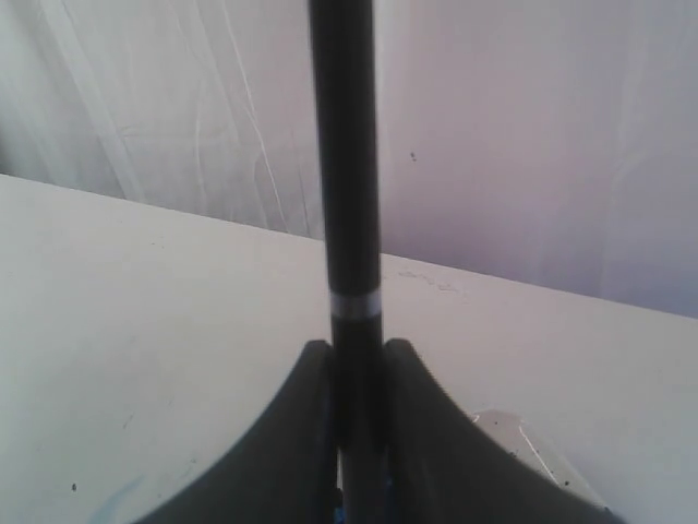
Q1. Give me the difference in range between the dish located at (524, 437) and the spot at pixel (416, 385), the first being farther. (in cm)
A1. 31.9 cm

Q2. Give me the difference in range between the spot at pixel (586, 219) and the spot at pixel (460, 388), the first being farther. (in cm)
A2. 10.6 cm

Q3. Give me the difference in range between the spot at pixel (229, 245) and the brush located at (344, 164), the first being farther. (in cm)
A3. 65.4 cm

